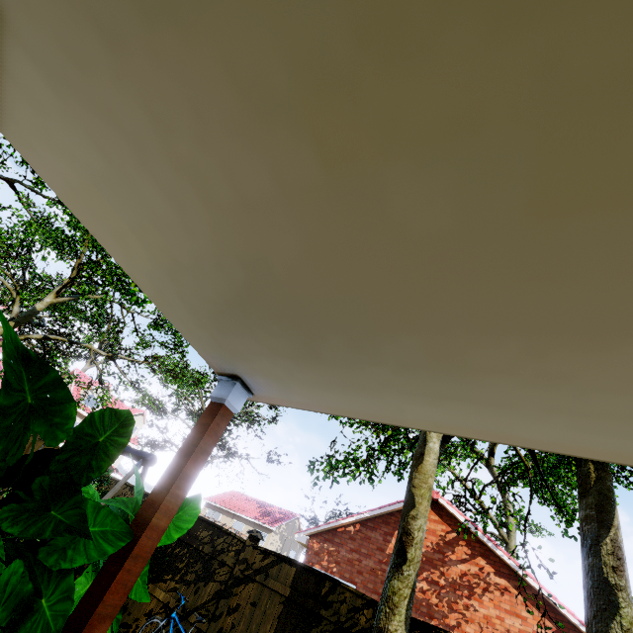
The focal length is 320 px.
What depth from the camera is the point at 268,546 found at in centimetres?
4138

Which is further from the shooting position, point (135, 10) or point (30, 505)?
point (30, 505)

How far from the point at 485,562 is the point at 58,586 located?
49.1 ft

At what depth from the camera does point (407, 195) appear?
868 mm

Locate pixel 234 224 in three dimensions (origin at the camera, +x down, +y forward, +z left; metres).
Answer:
(-0.34, 1.17, 0.30)

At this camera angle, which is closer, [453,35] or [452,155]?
[453,35]

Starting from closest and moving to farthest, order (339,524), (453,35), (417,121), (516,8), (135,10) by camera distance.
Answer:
1. (516,8)
2. (453,35)
3. (417,121)
4. (135,10)
5. (339,524)

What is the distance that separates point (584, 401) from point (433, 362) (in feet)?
1.75

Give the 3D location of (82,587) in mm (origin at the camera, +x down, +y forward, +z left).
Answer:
(1946, 2277, 1683)

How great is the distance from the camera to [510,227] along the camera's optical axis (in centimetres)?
83

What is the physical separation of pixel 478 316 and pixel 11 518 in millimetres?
1742

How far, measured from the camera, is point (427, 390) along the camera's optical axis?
1.47 metres

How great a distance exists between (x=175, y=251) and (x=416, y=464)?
5.22m

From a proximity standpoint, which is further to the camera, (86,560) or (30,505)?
(86,560)

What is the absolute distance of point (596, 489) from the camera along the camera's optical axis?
7820 millimetres

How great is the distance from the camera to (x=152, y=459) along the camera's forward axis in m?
3.83

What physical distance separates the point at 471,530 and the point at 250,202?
15481 millimetres

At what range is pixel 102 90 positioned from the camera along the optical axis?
98 cm

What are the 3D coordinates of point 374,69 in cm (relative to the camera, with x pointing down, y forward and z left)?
(-55, 70, -13)

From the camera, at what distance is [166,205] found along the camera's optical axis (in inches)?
48.6

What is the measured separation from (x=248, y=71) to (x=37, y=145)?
41.7 inches

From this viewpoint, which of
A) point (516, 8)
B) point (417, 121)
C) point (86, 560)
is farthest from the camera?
point (86, 560)

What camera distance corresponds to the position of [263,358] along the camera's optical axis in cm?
184
